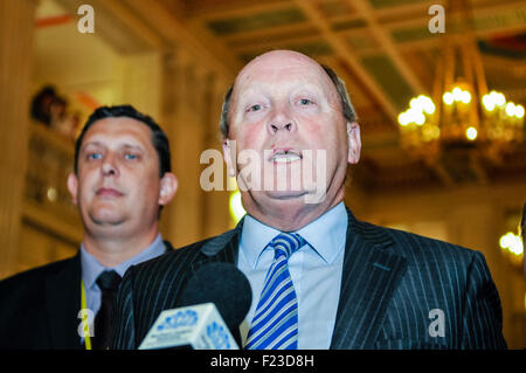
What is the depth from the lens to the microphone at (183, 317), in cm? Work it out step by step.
Edges: (138, 347), (241, 347)
Physical span parallel to the image plane ≈ 15.9 cm
Apparent span = 241 − 138 = 103 px
Focal length ≈ 800 px
Distance = focal length × physical span ÷ apparent span = 800 × 15.9 ÷ 103 = 123.5 cm
